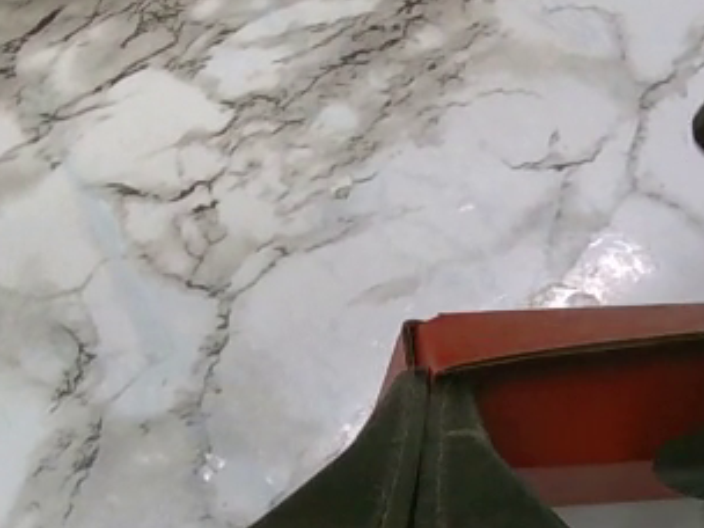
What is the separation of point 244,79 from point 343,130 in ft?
0.106

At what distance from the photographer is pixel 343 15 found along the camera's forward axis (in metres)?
0.280

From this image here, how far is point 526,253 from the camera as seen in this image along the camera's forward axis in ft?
0.828

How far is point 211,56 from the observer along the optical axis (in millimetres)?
271

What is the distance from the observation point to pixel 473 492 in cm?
9.4

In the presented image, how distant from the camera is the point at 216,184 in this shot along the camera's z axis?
25.5 cm

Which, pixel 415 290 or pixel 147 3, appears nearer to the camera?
pixel 415 290

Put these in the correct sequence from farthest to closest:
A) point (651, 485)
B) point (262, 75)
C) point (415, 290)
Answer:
point (262, 75) → point (415, 290) → point (651, 485)

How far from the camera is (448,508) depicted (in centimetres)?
8.9

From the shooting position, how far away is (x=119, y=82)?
0.870 feet

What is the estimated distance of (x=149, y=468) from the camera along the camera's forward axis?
0.734 feet

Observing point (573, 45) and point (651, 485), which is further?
point (573, 45)

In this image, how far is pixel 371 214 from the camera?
0.254m

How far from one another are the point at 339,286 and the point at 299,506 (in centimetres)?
15.4

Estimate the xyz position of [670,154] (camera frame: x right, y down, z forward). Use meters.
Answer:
(0.097, -0.034, 0.269)

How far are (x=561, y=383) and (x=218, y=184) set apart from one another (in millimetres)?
136

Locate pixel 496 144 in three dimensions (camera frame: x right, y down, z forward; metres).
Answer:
(0.043, -0.035, 0.265)

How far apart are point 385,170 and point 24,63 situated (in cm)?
10.4

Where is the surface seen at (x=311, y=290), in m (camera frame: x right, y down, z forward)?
(-0.010, 0.007, 0.244)

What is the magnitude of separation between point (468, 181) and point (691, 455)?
0.143 m

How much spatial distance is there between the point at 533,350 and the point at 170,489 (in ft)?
0.383

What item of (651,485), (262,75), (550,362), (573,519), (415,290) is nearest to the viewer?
(550,362)
